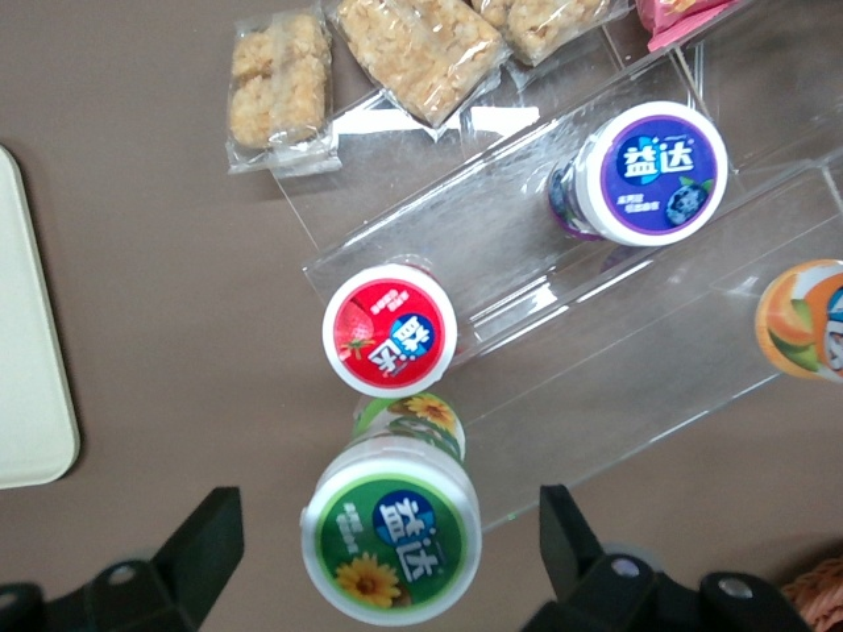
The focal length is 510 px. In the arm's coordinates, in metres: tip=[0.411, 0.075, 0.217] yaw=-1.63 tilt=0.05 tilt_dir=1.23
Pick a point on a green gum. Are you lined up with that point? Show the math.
Green gum: pixel (393, 532)
Going straight down, the gripper lands at: (395, 491)
Gap right in the image ~ 0.001 m
Gap up in the image ~ -0.009 m
Image right, in the arm's axes = (cos(yaw), sin(yaw)) = (cos(-1.63), sin(-1.63)) = (-0.059, -0.998)
Image up, in the arm's axes = (-sin(yaw), cos(yaw)) = (0.998, -0.059)
Move = gap right * image right + gap up * image up = 0.001 * (-0.059, -0.998) + (-0.009) * (0.998, -0.059) = (-0.009, 0.000) m
New position = tip + move = (0.411, 0.075) + (-0.009, 0.000) = (0.402, 0.075) m
Distance to move = sqrt((-0.009)**2 + 0.000**2) = 0.009 m
Lined up (within 0.02 m)? 0.009 < 0.02, so yes
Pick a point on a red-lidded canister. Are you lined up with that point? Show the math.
Red-lidded canister: pixel (390, 329)
Going straight down, the gripper lands at: (395, 491)
Gap right in the image ~ -0.007 m
Gap up in the image ~ 0.043 m
Image right, in the arm's axes = (cos(yaw), sin(yaw)) = (cos(-1.63), sin(-1.63)) = (-0.059, -0.998)
Image up, in the arm's axes = (-sin(yaw), cos(yaw)) = (0.998, -0.059)
Move = gap right * image right + gap up * image up = -0.007 * (-0.059, -0.998) + 0.043 * (0.998, -0.059) = (0.043, 0.004) m
New position = tip + move = (0.411, 0.075) + (0.043, 0.004) = (0.454, 0.079) m
Distance to move = sqrt(0.043**2 + 0.004**2) = 0.043 m
Lined up (within 0.02 m)? 0.043 >= 0.02, so no
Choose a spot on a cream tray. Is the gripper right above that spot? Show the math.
Cream tray: pixel (25, 342)
Going straight down, the gripper lands at: (395, 491)
Gap right in the image ~ -0.307 m
Gap up in the image ~ 0.015 m
Image right, in the arm's axes = (cos(yaw), sin(yaw)) = (cos(-1.63), sin(-1.63)) = (-0.059, -0.998)
Image up, in the arm's axes = (-sin(yaw), cos(yaw)) = (0.998, -0.059)
Move = gap right * image right + gap up * image up = -0.307 * (-0.059, -0.998) + 0.015 * (0.998, -0.059) = (0.033, 0.306) m
New position = tip + move = (0.411, 0.075) + (0.033, 0.306) = (0.444, 0.381) m
Distance to move = sqrt(0.033**2 + 0.306**2) = 0.308 m
Lined up (within 0.02 m)? 0.308 >= 0.02, so no
